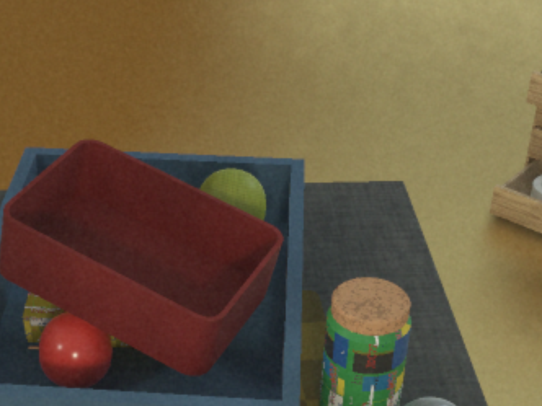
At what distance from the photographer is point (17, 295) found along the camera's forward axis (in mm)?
1106

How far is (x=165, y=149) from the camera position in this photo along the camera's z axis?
2899 mm

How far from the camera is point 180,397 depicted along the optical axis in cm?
88.2

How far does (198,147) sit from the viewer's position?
2.91 metres

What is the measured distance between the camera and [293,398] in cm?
88.7

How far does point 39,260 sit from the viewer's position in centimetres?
95.2

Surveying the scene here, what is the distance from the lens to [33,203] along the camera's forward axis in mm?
1001

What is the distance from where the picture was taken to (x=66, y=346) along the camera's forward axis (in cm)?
95.1

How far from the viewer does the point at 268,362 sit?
3.396ft
